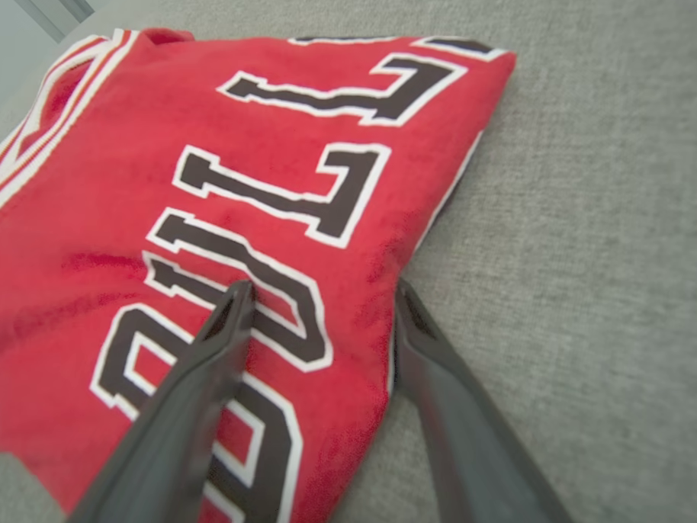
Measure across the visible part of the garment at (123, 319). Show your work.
Real size ~ 15.1 cm
Edges: (56, 500), (228, 41)
Size in the image = sqrt((228 - 56)**2 + (500 - 41)**2) = 490 px
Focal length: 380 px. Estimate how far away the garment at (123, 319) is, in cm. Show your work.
Depth = focal length * real size / size in the image = 380 * 15.1 / 490 = 11.7 cm
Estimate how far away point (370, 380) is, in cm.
8.4
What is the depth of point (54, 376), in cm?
10.5
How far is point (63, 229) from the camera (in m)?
0.120
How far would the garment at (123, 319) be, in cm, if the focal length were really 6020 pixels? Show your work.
Depth = focal length * real size / size in the image = 6020 * 15.1 / 490 = 185.5 cm
